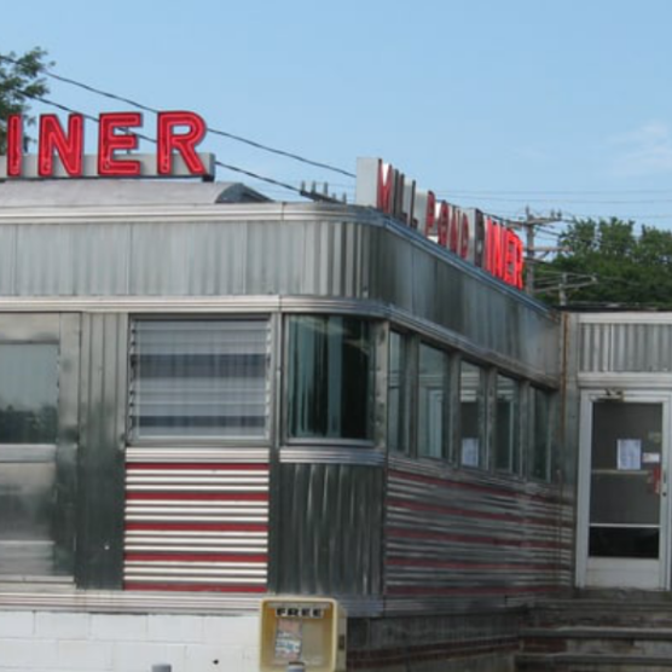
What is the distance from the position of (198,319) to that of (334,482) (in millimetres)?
1608

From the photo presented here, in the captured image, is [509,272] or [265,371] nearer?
[265,371]

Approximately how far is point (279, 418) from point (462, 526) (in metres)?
3.10

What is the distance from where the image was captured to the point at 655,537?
20820 millimetres

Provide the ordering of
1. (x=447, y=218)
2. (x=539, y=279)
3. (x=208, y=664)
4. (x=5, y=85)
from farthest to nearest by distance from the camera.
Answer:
(x=539, y=279), (x=5, y=85), (x=447, y=218), (x=208, y=664)

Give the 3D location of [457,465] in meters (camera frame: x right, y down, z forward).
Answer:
(1.05, 1.12, 17.09)

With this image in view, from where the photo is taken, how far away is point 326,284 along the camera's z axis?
48.6ft

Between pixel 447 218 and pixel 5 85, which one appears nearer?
pixel 447 218

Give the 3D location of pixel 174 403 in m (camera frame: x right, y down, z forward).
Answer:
(-1.22, 0.51, 14.94)

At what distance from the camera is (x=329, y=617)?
14048 millimetres

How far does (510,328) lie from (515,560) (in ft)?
7.37

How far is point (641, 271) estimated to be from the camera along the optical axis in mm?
75308

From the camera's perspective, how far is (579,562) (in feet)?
68.7

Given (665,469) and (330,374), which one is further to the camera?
(665,469)

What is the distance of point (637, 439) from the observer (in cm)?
2084

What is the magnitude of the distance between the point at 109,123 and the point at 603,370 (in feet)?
22.6

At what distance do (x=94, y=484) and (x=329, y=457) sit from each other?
181cm

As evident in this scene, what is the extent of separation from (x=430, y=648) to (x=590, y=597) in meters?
4.90

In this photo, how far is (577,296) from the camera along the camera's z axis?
75155mm

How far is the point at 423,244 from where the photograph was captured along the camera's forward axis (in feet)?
52.7

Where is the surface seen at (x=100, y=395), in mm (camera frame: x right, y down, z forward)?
(-1787, 454, 14993)

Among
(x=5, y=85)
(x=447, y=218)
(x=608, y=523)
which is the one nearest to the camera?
(x=447, y=218)

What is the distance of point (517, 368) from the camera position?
62.6 feet
